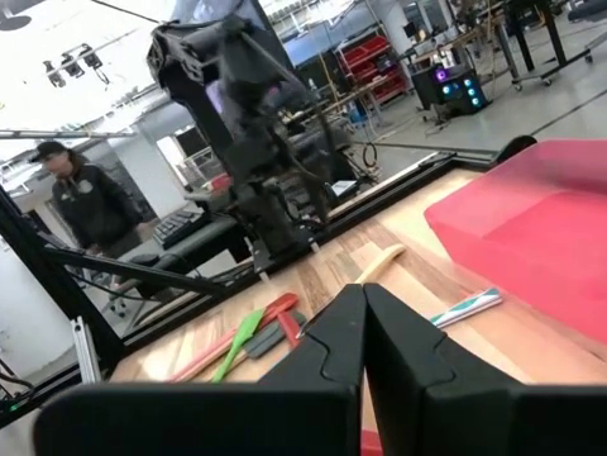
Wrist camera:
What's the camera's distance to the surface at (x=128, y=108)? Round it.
17 feet
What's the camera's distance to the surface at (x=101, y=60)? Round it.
16 feet
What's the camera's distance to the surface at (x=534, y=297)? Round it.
1 foot
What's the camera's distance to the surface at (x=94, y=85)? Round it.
16 feet
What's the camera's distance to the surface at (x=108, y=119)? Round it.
17 feet
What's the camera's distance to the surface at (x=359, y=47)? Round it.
18 feet
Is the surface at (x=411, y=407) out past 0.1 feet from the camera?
Yes
